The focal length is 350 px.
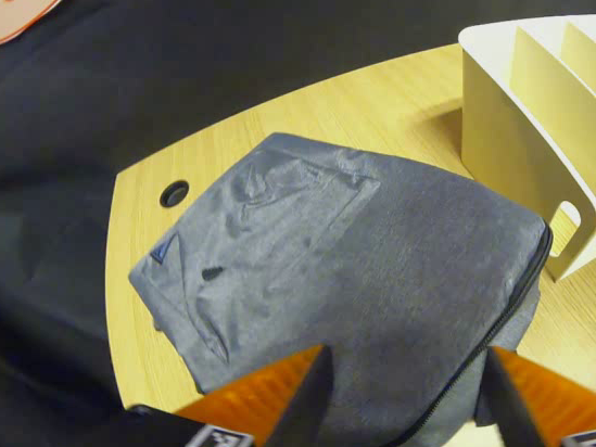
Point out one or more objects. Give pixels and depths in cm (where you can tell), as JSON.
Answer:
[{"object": "bookshelf", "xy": [579, 131], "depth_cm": 25.3}, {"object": "schoolbag", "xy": [350, 275]}]

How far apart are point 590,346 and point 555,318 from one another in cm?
5.3

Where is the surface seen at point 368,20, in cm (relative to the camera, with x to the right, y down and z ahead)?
(9.1, -38.5, 47.9)

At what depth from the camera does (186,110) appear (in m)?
0.558

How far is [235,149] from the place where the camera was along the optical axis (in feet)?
1.828

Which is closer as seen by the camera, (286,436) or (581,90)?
(286,436)

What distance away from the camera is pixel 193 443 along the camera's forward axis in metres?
0.069

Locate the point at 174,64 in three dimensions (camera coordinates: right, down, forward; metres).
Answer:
(-0.212, -0.268, 0.467)

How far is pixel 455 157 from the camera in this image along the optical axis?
16.23 inches

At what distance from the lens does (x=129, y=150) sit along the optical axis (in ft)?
1.926

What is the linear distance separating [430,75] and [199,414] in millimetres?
617

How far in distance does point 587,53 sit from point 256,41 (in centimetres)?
46.8

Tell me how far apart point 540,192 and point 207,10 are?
19.57 inches

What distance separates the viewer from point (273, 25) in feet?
1.492

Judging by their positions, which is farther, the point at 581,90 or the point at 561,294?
the point at 561,294

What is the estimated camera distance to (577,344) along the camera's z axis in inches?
9.23

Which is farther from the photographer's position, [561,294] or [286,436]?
[561,294]

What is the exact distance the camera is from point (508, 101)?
23.0 centimetres
